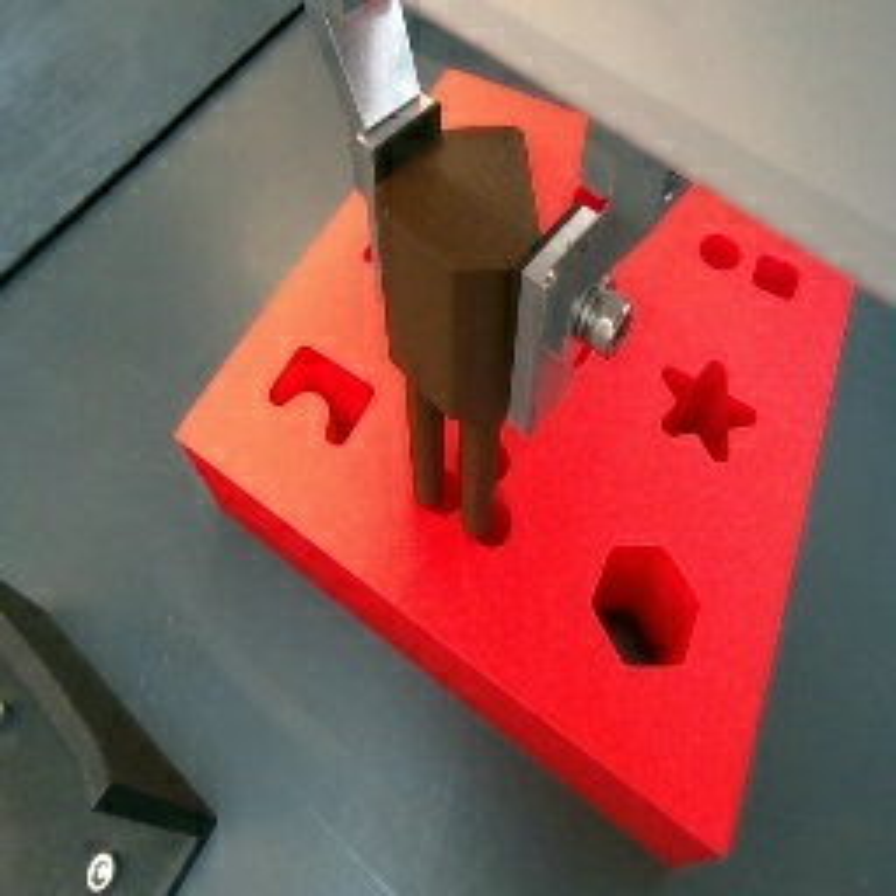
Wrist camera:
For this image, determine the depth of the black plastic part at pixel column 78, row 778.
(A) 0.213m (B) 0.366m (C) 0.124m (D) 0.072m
A
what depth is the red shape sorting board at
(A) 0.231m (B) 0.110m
A
